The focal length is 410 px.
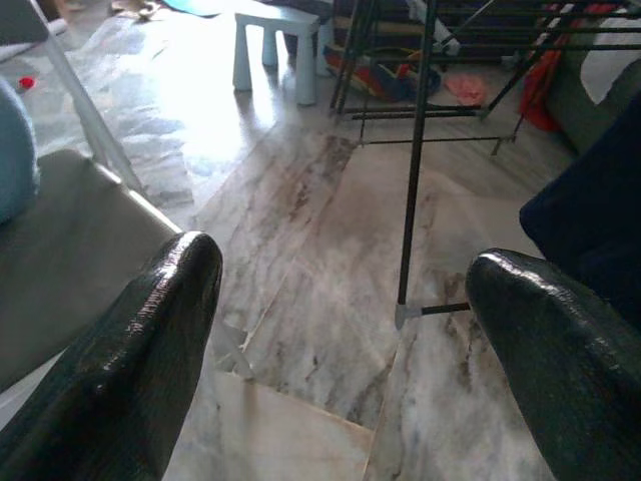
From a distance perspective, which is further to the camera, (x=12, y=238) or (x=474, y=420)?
(x=474, y=420)

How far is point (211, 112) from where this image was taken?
1.253m

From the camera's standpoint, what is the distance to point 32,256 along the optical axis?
1.495 ft

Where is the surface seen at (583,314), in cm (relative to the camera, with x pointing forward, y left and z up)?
(6.6, -4.3, -1.2)

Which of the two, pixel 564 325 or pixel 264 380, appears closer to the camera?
pixel 564 325

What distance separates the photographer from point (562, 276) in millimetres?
78

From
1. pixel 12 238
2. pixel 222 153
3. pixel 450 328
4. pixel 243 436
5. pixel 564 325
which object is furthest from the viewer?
pixel 222 153

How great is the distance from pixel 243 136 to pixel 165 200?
1.039ft

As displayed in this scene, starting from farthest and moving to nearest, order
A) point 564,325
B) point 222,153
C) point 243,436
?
point 222,153 → point 243,436 → point 564,325

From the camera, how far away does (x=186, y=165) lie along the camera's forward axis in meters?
1.095

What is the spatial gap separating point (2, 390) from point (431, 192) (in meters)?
0.961

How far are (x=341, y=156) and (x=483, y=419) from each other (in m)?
0.748

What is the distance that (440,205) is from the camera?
105.4cm

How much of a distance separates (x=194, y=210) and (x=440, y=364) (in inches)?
25.98

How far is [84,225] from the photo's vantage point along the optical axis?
488mm

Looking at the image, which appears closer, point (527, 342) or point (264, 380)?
point (527, 342)

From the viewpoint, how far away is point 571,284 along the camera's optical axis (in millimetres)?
74

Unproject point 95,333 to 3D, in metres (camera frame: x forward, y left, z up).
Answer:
(0.062, 0.035, -0.014)

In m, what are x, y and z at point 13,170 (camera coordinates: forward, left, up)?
(0.466, 0.359, 0.080)

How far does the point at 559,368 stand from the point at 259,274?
33.14 inches

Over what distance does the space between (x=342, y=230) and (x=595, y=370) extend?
0.921 m

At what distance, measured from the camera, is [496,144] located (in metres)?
1.237

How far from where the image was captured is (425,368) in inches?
30.52
